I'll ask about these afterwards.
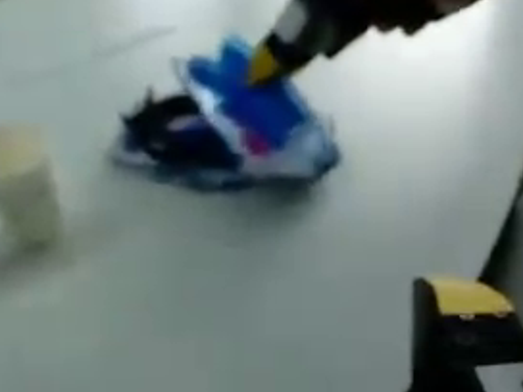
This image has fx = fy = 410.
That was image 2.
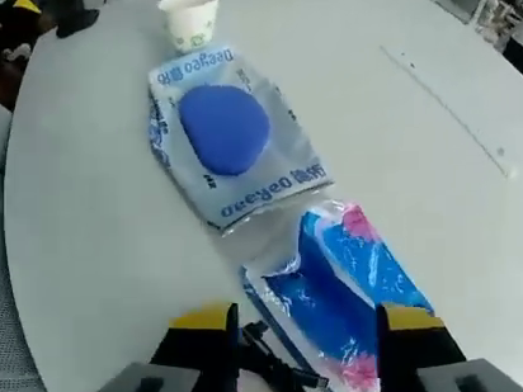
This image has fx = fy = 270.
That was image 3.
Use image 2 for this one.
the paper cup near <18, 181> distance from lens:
23.3 centimetres.
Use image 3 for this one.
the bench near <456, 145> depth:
26.9 centimetres.
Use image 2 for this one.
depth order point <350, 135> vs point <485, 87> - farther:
Point <485, 87>.
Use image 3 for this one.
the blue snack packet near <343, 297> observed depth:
15.9 centimetres.
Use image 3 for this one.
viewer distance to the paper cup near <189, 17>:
23.6 centimetres.
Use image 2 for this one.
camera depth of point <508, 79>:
54.6 centimetres.
